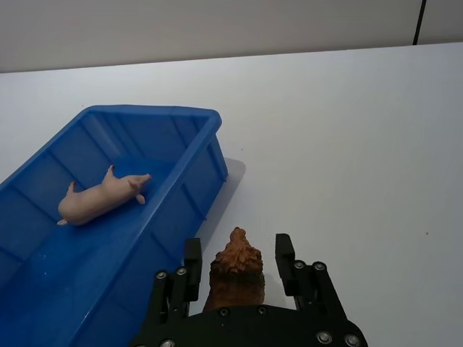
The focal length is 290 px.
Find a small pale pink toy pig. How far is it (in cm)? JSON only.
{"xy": [82, 206], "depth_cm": 27.8}
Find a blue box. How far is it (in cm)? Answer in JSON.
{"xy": [76, 283], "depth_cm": 25.3}
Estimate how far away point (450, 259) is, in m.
0.191
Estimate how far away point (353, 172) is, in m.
0.260
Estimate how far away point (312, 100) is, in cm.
34.9
